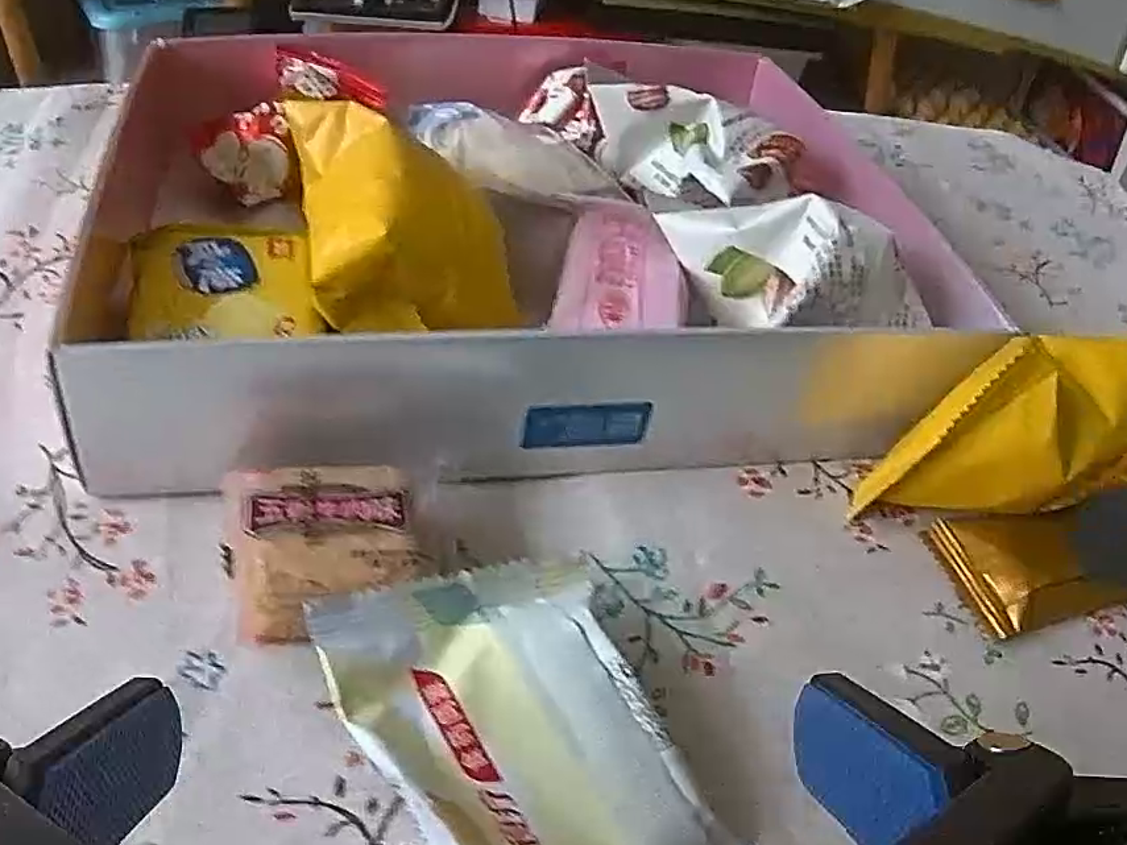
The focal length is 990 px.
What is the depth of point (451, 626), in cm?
19.4
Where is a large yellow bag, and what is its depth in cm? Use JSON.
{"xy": [397, 214], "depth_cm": 24.5}
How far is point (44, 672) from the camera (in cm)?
19.4
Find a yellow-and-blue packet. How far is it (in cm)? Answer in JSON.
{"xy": [219, 286], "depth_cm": 25.6}
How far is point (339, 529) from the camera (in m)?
0.208
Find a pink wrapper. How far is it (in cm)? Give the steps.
Position in the image: (614, 286)
Opposite edges: (563, 268), (679, 268)
Apparent size = 679 - 563 = 116 px
Actual size ≈ 3.3 cm
Distance = focal length · actual size / apparent size = 990 · 3.3 / 116 = 28.2 cm
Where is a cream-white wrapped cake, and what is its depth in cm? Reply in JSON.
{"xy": [535, 761], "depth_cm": 17.6}
